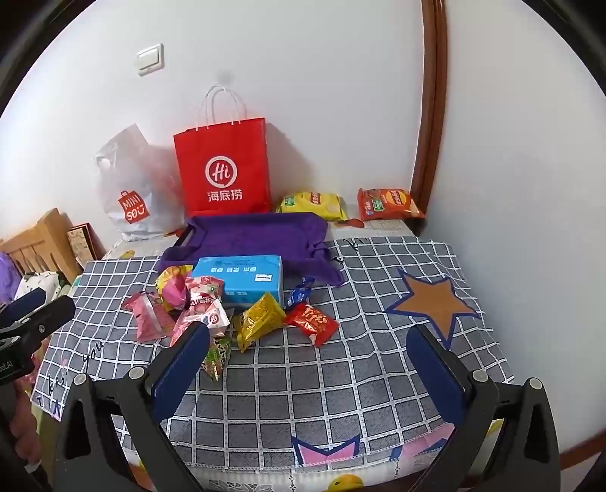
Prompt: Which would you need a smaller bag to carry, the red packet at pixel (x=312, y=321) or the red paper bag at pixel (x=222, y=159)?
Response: the red packet

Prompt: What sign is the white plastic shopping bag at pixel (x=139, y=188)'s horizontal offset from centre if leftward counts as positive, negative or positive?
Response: positive

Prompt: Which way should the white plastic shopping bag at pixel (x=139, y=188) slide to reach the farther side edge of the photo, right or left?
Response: right

